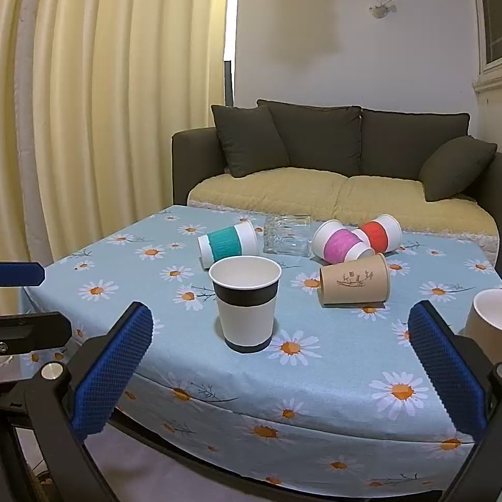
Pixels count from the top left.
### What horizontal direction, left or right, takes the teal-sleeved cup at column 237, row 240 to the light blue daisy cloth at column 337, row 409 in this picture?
right

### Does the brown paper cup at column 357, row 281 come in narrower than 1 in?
no

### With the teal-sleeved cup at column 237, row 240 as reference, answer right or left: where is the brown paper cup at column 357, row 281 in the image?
right

